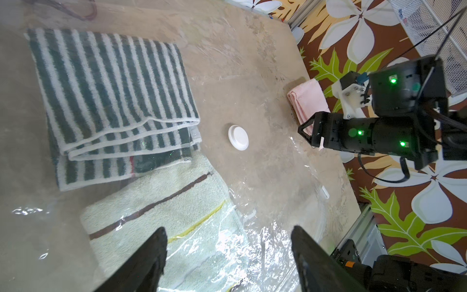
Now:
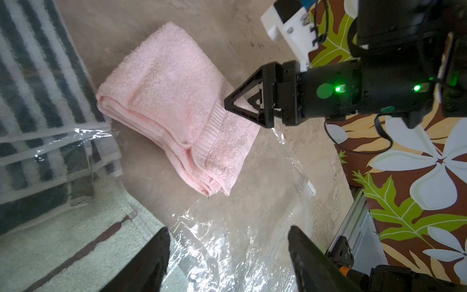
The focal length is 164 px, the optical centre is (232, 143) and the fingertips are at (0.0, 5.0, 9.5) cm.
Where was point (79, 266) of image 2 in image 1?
[184, 195]
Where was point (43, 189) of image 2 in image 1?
[170, 150]
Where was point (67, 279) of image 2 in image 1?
[179, 200]
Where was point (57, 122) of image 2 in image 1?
[180, 115]
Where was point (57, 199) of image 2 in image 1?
[176, 156]
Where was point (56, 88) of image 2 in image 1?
[179, 98]
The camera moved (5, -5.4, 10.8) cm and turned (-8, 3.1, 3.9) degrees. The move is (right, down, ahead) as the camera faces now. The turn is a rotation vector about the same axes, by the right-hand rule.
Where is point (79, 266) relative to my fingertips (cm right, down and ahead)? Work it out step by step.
Same point in image 1: (184, 195)
Lens distortion: small
Without the rotation = (184, 195) rotated by (8, -3.1, -3.9) degrees = (179, 175)
Parallax in x = 179 - 79 = 100 px
Pixels from centre = 179 - 232 = -53 px
Depth = (focal length * move right - pixels from centre * move ahead) / parallax = (164 * 5 - (-53) * 10.8) / 100 = (820 - (-572.4)) / 100 = 1392.4 / 100 = 13.9 cm
Right of the camera ~ -13.0 cm
Down from the camera ~ 9.9 cm
Offset = (right, down, depth) - fingertips = (-13.0, 9.9, 13.9) - (0.0, 5.0, 9.5) = (-13.0, 4.9, 4.4) cm
Between the fingers? no
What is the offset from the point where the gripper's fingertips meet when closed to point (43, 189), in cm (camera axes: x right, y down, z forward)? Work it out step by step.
Same point in image 1: (170, 150)
Lens distortion: small
Without the rotation = (170, 150) rotated by (8, -3.1, -3.9) degrees = (159, 132)
Parallax in x = 159 - 43 = 116 px
Pixels from centre = 159 - 232 = -73 px
Depth = (focal length * move right - pixels from centre * move ahead) / parallax = (164 * 5 - (-73) * 10.8) / 116 = (820 - (-788.4)) / 116 = 1608.4 / 116 = 13.9 cm
Right of the camera ~ -16.1 cm
Down from the camera ~ 3.7 cm
Offset = (right, down, depth) - fingertips = (-16.1, 3.7, 13.9) - (0.0, 5.0, 9.5) = (-16.1, -1.3, 4.4) cm
Between the fingers? no
